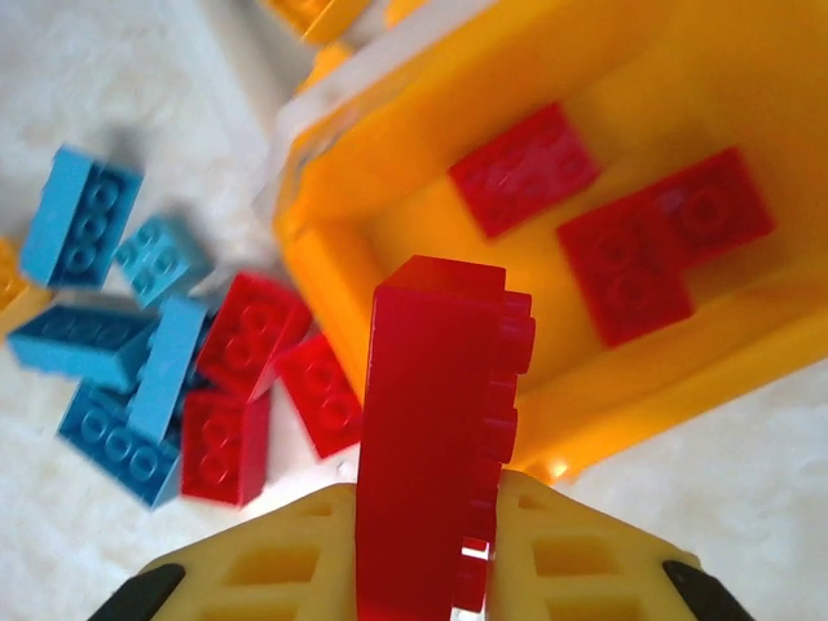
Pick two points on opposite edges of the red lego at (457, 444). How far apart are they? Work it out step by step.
Actual size ≈ 2.4 cm
Edge pixels: (361, 435), (512, 450)
Size in the image = √((512 - 361)² + (450 - 435)²) = 152 px
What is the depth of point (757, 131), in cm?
18.2
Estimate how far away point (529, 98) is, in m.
0.18
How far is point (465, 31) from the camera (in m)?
0.14
